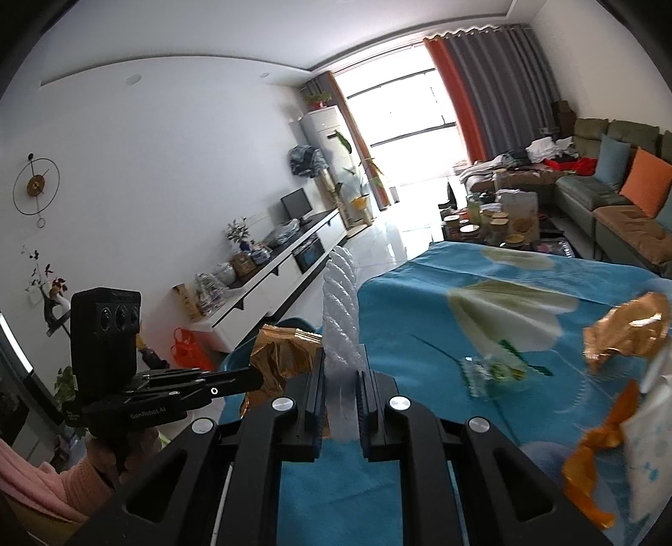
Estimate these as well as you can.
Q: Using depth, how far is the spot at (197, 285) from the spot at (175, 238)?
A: 0.39 m.
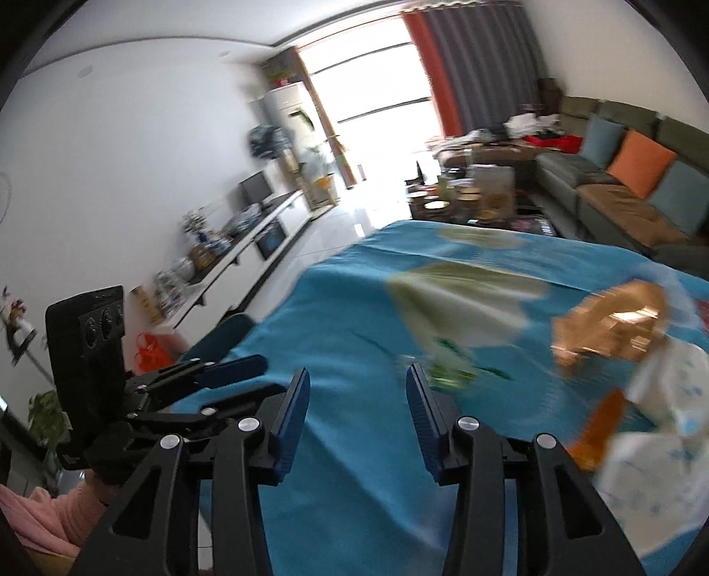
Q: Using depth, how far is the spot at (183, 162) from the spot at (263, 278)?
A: 1.25 m.
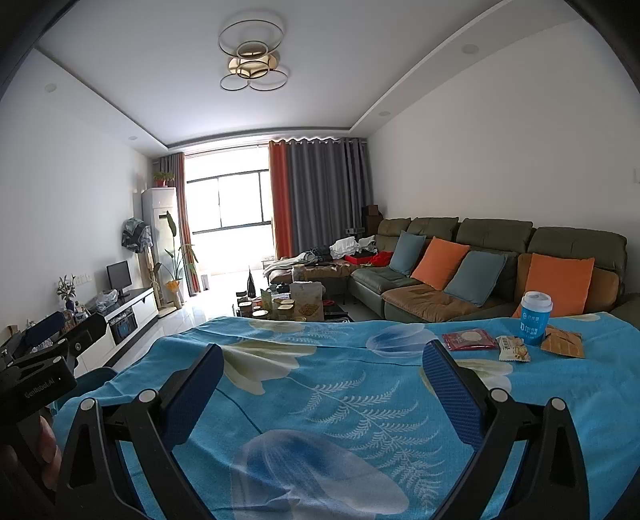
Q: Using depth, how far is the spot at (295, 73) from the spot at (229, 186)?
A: 2.43 m.
